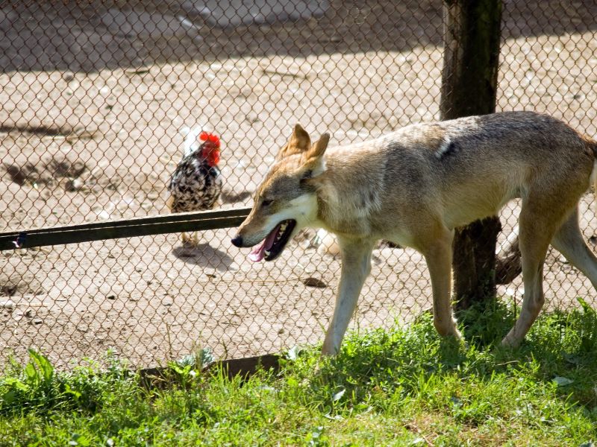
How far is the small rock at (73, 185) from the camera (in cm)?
1623.4
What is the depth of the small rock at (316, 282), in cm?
1350.0
